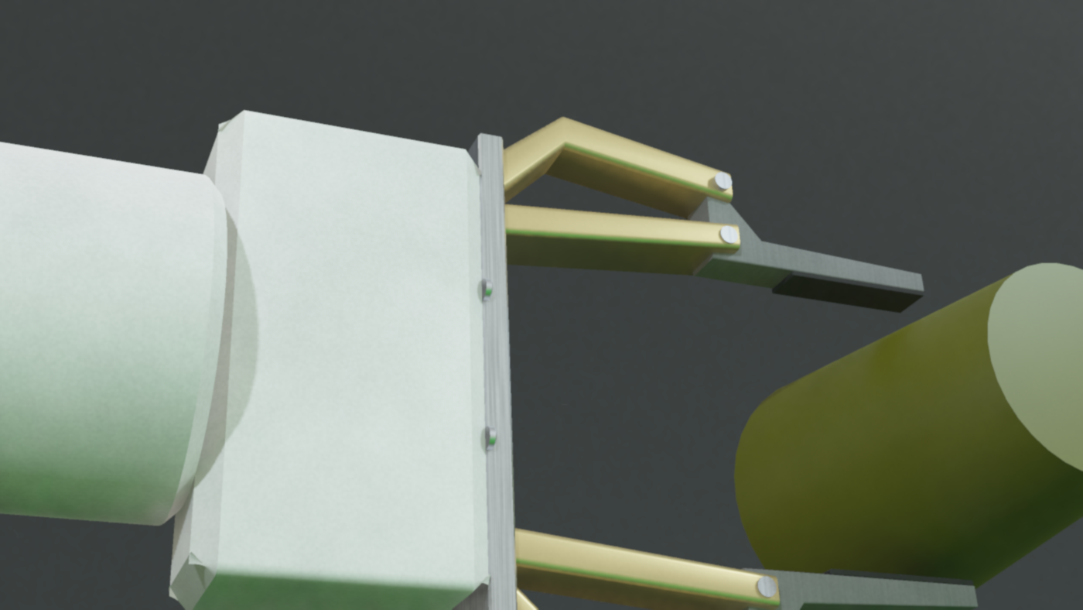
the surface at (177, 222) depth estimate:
10.8 inches
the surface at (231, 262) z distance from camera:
11.6 inches
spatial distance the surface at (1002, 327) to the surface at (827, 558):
3.1 inches
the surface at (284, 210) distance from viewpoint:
12.0 inches
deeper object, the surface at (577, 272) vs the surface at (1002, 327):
The surface at (577, 272)
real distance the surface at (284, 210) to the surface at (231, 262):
0.7 inches
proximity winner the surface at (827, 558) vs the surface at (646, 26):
The surface at (827, 558)
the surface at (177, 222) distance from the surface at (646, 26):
52.9 inches
